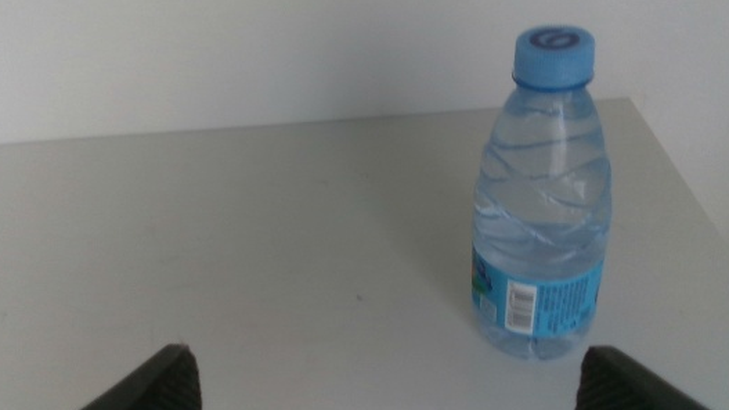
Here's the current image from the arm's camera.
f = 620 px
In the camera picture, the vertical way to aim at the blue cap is up.
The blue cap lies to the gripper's right.
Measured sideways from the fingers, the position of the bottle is 76 millimeters to the right.
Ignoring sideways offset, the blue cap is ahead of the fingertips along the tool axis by 159 millimeters.
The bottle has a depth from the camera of 280 millimeters.
